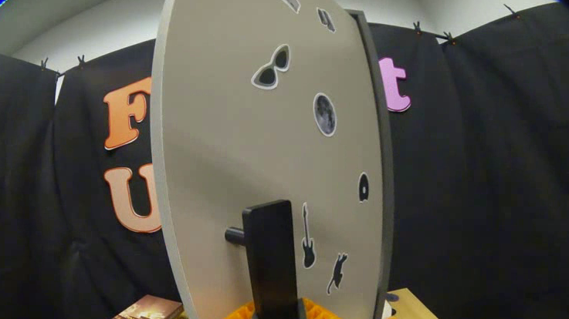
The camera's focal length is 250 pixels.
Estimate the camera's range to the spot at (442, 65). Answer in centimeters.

79.5 cm

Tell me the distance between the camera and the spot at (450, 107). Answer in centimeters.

78.8 cm

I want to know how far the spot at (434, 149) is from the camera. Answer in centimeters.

78.7 cm

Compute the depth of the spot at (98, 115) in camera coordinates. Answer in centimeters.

78.7 cm

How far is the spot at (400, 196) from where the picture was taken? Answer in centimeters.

78.5 cm

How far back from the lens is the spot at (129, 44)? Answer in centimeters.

86.5 cm

